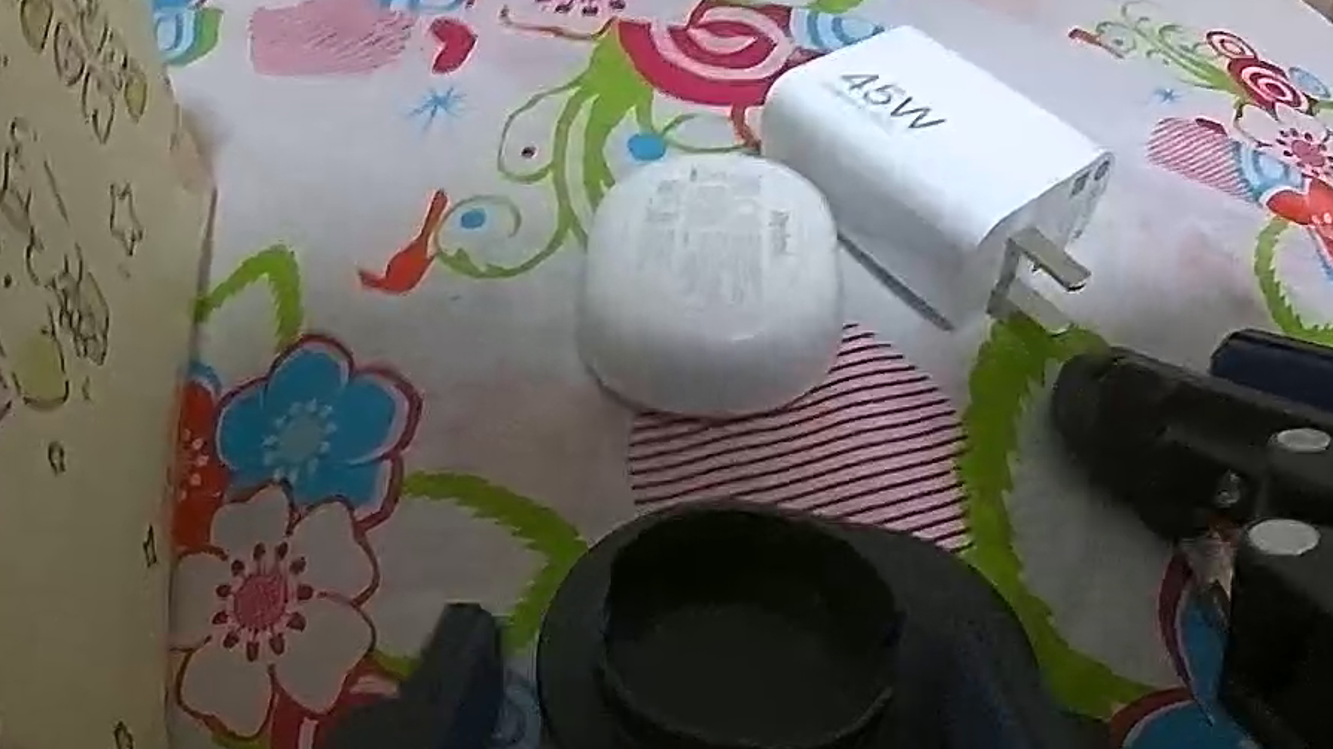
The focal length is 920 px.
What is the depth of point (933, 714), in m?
0.113
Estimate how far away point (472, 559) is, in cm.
13.8
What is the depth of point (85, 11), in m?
0.121
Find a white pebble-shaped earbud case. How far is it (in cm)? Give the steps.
Pixel: (706, 300)
Endpoints: (580, 285), (842, 285)
Span in pixels = 842 − 580 = 262 px
Actual span ≈ 4.4 cm
Distance = focal length × actual span / span in pixels = 920 × 4.4 / 262 = 15.5 cm
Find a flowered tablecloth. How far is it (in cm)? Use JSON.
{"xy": [1226, 61], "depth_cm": 23.5}
